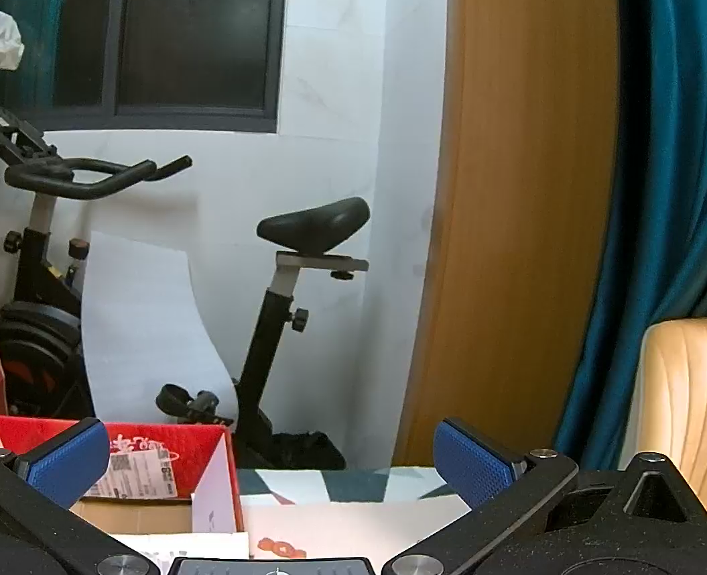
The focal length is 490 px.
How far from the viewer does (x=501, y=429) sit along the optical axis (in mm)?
898

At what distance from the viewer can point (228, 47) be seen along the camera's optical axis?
133.0cm

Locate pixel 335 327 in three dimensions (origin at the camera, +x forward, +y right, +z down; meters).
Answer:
(1.444, -0.052, 0.114)

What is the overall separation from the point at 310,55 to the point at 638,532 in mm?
1351

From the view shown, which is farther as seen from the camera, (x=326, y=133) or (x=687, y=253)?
(x=326, y=133)

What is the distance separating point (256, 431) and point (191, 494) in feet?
2.01

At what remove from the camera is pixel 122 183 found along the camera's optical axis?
2.587 feet

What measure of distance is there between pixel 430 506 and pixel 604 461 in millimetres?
334

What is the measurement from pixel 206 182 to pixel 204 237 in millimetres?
152

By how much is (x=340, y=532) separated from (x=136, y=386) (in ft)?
2.10

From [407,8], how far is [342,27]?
0.880 ft

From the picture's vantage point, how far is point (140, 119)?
4.239 feet

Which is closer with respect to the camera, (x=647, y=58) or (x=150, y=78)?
(x=647, y=58)

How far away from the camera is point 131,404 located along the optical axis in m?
0.99

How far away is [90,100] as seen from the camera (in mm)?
1302

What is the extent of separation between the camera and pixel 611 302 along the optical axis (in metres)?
0.86

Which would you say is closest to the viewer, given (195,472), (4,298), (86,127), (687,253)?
(195,472)

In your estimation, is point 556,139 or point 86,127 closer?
point 556,139

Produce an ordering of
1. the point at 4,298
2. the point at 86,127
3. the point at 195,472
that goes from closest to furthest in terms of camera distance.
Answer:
the point at 195,472
the point at 4,298
the point at 86,127

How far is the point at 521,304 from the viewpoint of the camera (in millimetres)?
832

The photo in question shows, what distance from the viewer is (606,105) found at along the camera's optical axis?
758 millimetres

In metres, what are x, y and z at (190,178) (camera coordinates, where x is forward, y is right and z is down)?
(1.271, -0.430, -0.297)

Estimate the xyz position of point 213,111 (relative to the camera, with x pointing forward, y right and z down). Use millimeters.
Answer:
(1358, -394, -519)
